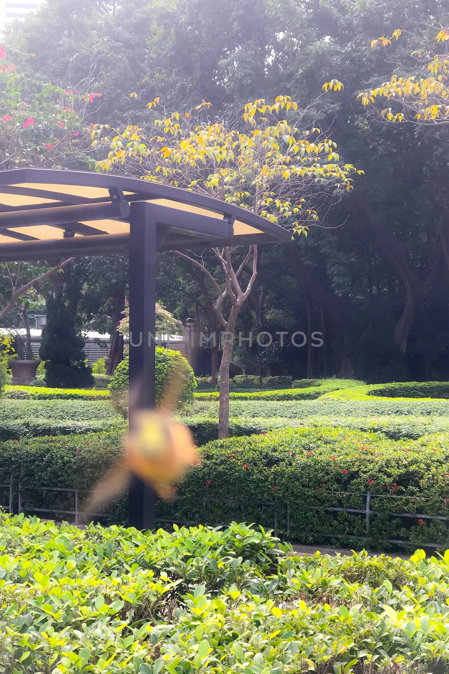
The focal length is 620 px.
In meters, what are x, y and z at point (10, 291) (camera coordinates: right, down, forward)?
(-6.00, -1.27, 17.38)

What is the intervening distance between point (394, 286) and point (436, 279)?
9.09 feet

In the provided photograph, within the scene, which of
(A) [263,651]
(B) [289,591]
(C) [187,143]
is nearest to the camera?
(A) [263,651]

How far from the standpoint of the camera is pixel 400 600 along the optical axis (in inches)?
99.3

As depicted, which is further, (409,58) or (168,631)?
(409,58)

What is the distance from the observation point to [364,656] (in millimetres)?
2168

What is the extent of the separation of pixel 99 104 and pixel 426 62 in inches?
432

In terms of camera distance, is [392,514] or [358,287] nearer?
[392,514]

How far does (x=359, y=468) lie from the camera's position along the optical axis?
515 centimetres

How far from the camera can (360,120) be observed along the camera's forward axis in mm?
18156

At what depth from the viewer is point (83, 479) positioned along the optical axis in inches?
225

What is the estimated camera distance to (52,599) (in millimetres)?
2375

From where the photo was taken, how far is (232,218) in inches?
198

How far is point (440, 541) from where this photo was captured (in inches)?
189

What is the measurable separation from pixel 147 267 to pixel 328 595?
248cm

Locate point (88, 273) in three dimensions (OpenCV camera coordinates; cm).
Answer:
(-495, -231, 2258)

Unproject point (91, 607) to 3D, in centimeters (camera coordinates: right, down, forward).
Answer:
(-50, 101, 231)

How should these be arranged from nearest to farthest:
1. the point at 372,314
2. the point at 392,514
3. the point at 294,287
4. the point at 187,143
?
the point at 392,514
the point at 187,143
the point at 372,314
the point at 294,287

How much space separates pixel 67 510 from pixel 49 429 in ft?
12.0

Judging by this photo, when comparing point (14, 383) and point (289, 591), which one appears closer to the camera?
point (289, 591)

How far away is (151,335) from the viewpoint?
168 inches

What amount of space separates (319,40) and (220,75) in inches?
134

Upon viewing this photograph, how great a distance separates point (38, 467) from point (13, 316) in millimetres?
34925
